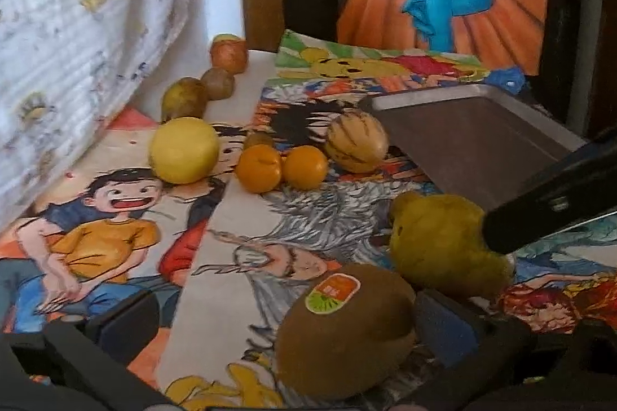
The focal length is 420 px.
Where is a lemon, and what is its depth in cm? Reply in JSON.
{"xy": [184, 150], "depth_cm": 31.5}
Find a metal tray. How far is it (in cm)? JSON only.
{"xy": [468, 133], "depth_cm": 40.6}
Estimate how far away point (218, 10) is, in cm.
71.0
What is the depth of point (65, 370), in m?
0.073
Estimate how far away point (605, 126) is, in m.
0.853
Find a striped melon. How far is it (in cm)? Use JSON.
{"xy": [356, 141], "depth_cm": 32.0}
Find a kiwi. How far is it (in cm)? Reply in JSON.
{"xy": [347, 335], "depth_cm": 14.4}
